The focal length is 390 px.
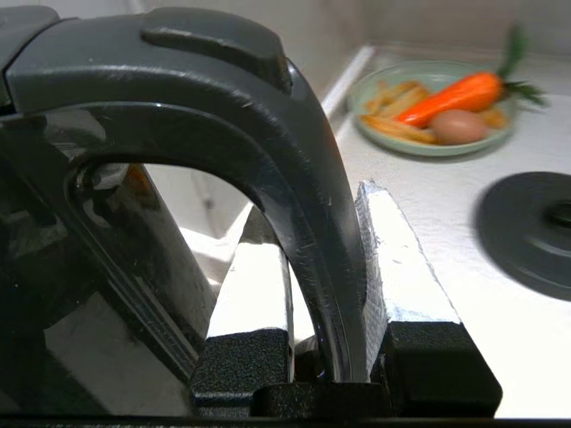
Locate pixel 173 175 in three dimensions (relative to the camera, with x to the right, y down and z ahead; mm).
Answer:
(-83, -29, 288)

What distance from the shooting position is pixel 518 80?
493mm

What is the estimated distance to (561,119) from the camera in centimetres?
45.7

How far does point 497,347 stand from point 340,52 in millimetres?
360

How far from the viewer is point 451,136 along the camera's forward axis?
1.383 ft

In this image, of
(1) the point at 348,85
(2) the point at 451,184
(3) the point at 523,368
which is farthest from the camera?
(1) the point at 348,85

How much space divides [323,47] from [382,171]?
0.150 metres

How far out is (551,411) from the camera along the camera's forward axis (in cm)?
25.6

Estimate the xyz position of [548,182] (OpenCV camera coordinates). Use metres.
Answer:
(0.256, -0.031, 0.372)

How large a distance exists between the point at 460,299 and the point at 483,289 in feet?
0.072

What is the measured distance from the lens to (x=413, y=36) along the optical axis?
0.531 metres

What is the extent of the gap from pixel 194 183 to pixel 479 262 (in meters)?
0.252

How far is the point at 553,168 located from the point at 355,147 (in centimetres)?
21.1

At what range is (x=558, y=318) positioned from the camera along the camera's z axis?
0.967ft

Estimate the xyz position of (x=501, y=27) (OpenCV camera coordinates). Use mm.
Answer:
(268, -232, 479)

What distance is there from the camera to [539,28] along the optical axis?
0.461 metres

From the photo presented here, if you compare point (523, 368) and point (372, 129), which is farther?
point (372, 129)

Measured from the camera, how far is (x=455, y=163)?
431mm

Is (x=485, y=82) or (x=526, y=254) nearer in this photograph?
(x=526, y=254)

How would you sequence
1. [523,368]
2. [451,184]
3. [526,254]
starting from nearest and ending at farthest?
[523,368] → [526,254] → [451,184]

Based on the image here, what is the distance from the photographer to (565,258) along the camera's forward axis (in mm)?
314

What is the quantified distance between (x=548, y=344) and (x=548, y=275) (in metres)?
0.056

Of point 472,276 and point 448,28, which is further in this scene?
point 448,28
